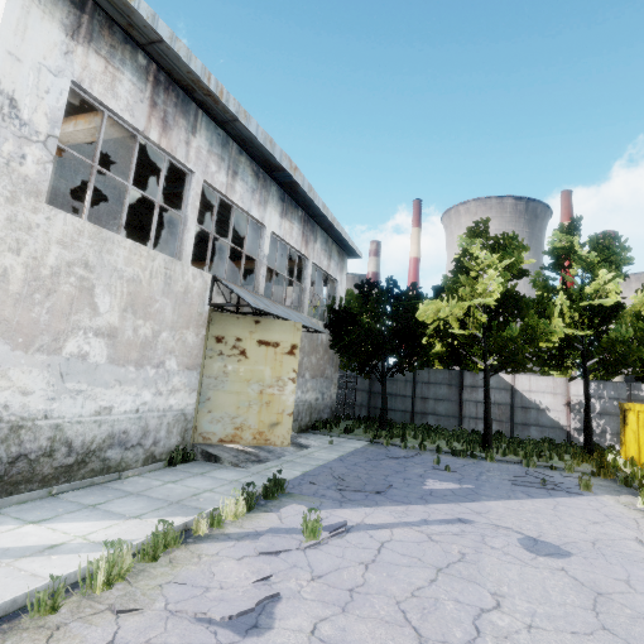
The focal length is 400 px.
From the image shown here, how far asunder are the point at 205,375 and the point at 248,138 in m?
7.71

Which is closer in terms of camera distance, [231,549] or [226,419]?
[231,549]

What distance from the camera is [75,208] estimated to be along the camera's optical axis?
21.4 m

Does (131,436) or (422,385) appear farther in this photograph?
(422,385)

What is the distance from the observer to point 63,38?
25.9 feet

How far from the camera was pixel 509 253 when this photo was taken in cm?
1729

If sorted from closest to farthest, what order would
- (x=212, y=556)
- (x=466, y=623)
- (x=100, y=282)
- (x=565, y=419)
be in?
(x=466, y=623), (x=212, y=556), (x=100, y=282), (x=565, y=419)

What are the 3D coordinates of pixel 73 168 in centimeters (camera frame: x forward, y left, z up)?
(1628, 986, 614)

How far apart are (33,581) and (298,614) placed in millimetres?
3121

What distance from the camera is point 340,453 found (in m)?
14.4

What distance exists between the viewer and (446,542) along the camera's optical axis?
7031mm

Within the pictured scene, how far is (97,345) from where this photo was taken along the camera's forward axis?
29.3 ft

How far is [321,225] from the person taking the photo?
20.0 meters

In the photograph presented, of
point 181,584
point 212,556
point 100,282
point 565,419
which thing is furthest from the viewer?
point 565,419

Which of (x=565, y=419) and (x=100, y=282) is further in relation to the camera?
(x=565, y=419)

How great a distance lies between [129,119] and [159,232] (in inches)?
598

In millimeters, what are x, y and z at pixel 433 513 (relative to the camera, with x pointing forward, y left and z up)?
(8566, -2371, -4023)

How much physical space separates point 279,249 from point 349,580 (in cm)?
2065

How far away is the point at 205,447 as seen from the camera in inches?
468

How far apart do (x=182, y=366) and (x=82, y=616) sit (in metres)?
7.40

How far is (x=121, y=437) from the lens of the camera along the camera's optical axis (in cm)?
961

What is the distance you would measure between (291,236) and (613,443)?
66.9 ft

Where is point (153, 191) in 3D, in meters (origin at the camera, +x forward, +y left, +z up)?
(18.19, 7.51, 5.87)
